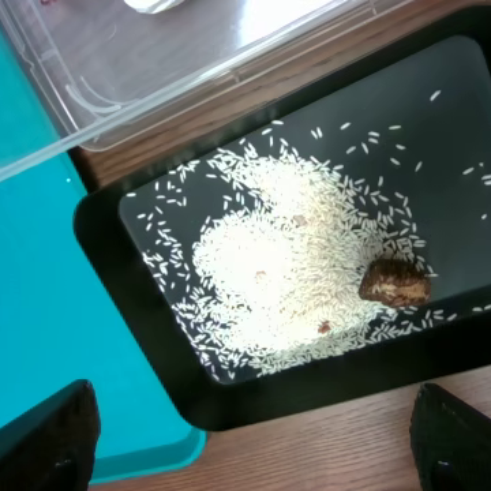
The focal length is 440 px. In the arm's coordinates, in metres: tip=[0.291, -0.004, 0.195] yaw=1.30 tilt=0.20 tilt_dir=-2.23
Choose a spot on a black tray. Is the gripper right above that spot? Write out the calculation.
Black tray: pixel (469, 53)
Spot straight below the gripper: (313, 192)
Offset right in the picture ~ 0.080 m
Offset up in the picture ~ 0.080 m
Picture right, in the arm's axes = (cos(yaw), sin(yaw)) = (cos(1.30), sin(1.30)) = (0.267, 0.964)
Picture up, in the arm's axes = (-sin(yaw), cos(yaw)) = (-0.964, 0.267)
Move = offset right * picture right + offset up * picture up = 0.080 * (0.267, 0.964) + 0.080 * (-0.964, 0.267) = (-0.056, 0.098) m
Target = tip + move = (0.291, -0.004) + (-0.056, 0.098) = (0.235, 0.094) m
Length of the move = sqrt((-0.056)**2 + 0.098**2) = 0.113 m
Lined up (within 0.02 m)? 0.113 >= 0.02, so no
